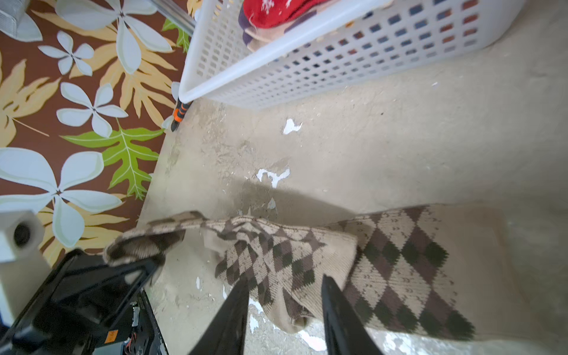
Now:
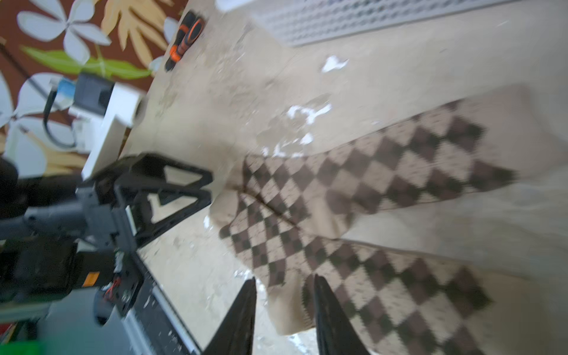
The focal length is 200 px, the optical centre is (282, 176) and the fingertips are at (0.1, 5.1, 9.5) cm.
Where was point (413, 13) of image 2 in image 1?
[354, 78]
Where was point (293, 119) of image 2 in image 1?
[261, 182]
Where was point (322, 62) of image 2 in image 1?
[282, 124]
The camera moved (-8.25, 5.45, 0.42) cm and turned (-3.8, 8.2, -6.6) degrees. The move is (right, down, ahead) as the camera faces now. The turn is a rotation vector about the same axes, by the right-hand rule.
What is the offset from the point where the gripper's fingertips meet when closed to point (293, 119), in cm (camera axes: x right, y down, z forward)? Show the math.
Same point in image 1: (261, 182)
Lens distortion: small
Without the rotation = (261, 182) rotated by (3.8, -8.2, 6.6) degrees = (232, 165)
Shift in x = 232 − 293 = -61 px
Pixels from centre = 232 − 282 = -50 px
Depth = (focal length × move right − pixels from centre × move ahead) / shift = (200 × (-8.25) − (-50) × 0.42) / (-61) = (-1650 − (-21)) / (-61) = -1629 / (-61) = 26.7 cm
Right of the camera ≈ 1.5 cm
Down from the camera ≈ -7.2 cm
Offset = (right, down, depth) − fingertips = (1.5, -7.2, 26.7) − (0.1, 5.1, 9.5) = (1.4, -12.3, 17.2) cm
If I closed now, would that point be between the fingertips? no
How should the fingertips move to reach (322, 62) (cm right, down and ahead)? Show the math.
Same point in image 1: (282, 124)
Lens distortion: small
Without the rotation = (282, 124) rotated by (3.8, -8.2, 6.6) degrees = (260, 108)
Shift in x = 260 − 322 = -62 px
Pixels from centre = 260 − 282 = -22 px
Depth = (focal length × move right − pixels from centre × move ahead) / shift = (200 × (-8.25) − (-22) × 0.42) / (-62) = (-1650 − (-9.24)) / (-62) = -1640.76 / (-62) = 26.5 cm
Right of the camera ≈ 5.3 cm
Down from the camera ≈ -14.2 cm
Offset = (right, down, depth) − fingertips = (5.3, -14.2, 26.5) − (0.1, 5.1, 9.5) = (5.2, -19.3, 17.0) cm
If I closed now, would that point be between the fingertips? no
